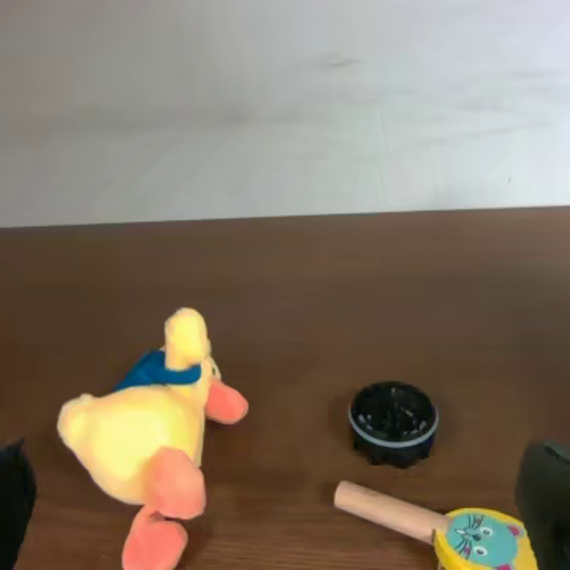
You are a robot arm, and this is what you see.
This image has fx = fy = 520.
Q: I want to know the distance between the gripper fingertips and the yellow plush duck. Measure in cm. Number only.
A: 19.3
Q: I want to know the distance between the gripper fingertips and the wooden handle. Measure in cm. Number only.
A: 19.1
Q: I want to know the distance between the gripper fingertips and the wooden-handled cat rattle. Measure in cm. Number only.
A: 19.0
